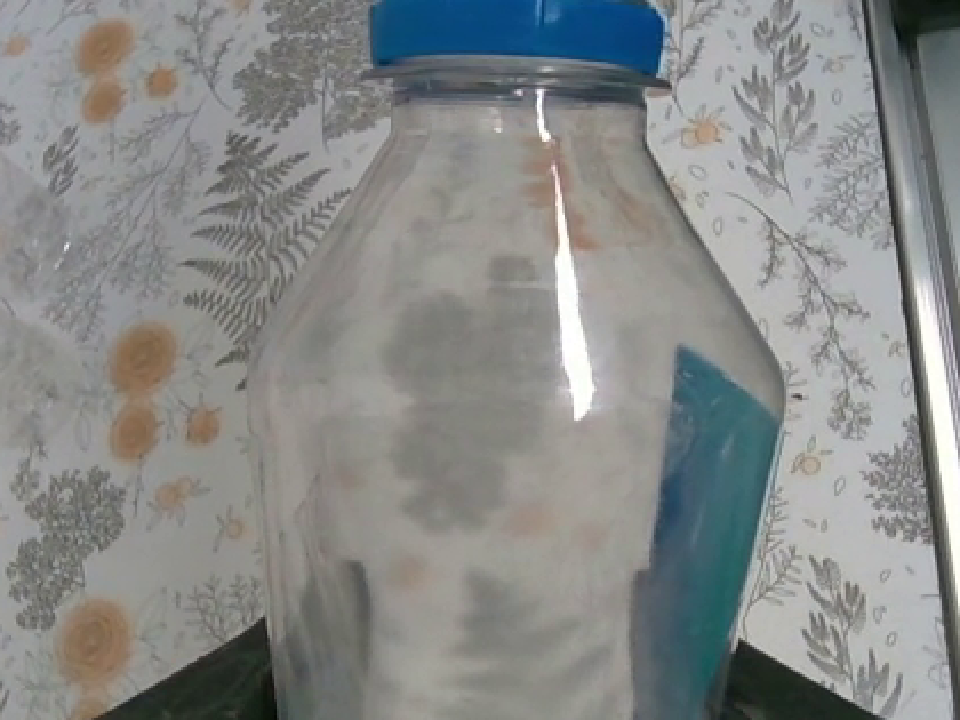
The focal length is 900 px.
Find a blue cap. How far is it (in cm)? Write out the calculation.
Position in the image: (412, 24)
Opposite edges: (370, 25), (663, 35)
Span in pixels = √((663 - 370)² + (35 - 25)²) = 293 px
Real span ≈ 2.8 cm
Depth = focal length · real span / span in pixels = 900 · 2.8 / 293 = 8.6 cm
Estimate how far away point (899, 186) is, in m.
0.399
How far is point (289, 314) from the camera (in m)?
0.088
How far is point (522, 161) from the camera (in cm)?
8.3
